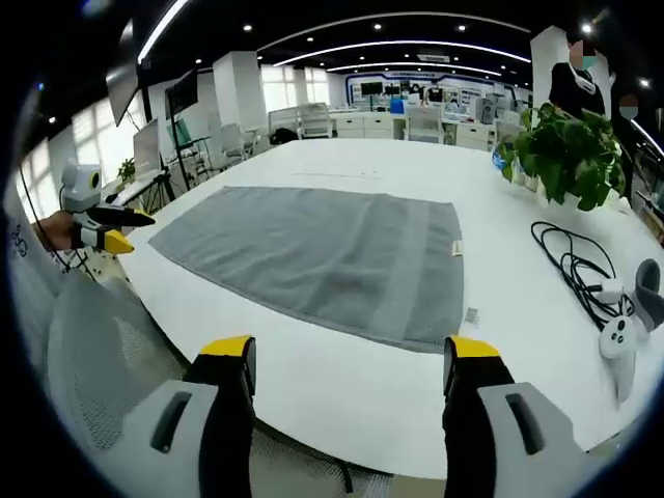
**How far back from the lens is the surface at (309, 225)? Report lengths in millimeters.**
approx. 406 millimeters

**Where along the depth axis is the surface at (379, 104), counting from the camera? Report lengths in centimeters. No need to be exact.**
approx. 490 centimeters

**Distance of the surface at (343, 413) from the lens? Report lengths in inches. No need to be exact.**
approx. 6 inches

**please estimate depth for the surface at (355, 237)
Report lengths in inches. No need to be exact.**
approx. 14 inches

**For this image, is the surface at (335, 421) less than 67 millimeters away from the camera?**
no

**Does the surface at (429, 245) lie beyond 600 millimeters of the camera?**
no

